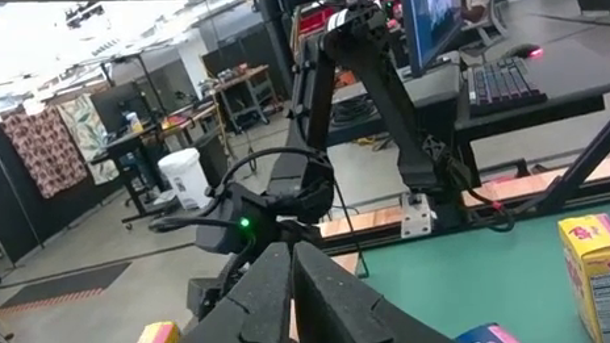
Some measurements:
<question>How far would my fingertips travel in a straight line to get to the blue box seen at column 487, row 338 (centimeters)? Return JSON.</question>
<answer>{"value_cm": 30.5}</answer>
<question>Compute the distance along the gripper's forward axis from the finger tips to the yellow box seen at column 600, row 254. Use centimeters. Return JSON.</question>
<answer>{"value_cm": 24.0}</answer>
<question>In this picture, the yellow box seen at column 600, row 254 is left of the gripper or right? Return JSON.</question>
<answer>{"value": "right"}</answer>
